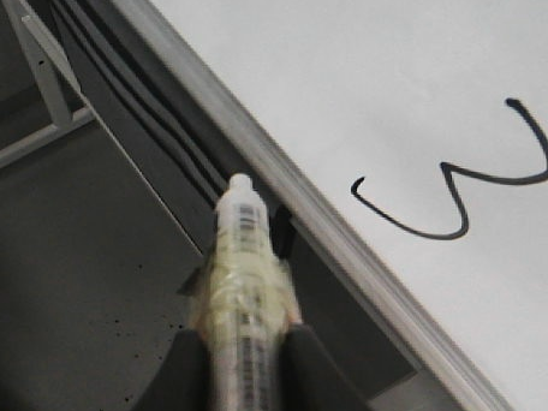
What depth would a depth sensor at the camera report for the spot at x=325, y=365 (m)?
Roughly 0.097 m

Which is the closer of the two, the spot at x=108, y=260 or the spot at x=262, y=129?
The spot at x=262, y=129

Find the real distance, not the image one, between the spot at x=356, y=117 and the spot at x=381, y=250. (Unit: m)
Roughly 0.065 m

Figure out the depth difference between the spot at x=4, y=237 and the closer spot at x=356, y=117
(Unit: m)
Roughly 0.891 m

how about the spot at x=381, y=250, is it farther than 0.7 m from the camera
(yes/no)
No

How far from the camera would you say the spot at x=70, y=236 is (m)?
Roughly 1.181 m

